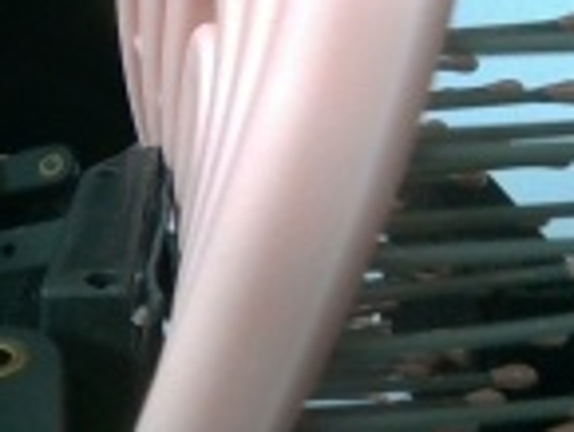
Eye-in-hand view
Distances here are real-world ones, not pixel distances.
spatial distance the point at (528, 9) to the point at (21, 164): 319 millimeters
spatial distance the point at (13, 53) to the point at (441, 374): 1107 millimeters
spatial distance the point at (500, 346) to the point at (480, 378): 3 millimeters
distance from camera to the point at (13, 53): 1096 millimeters
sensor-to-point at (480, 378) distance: 79 millimeters
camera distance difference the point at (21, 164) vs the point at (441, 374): 95 millimeters
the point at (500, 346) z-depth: 79 millimeters
